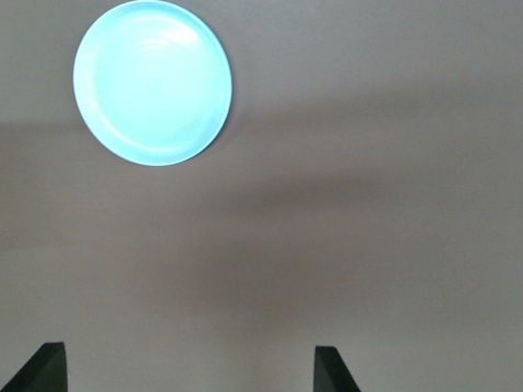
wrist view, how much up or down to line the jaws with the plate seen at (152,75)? 16.9 centimetres up
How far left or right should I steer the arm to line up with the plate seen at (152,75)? 6.8 centimetres left
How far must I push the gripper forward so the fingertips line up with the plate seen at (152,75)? ~35.5 centimetres
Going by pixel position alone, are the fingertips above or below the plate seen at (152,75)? below
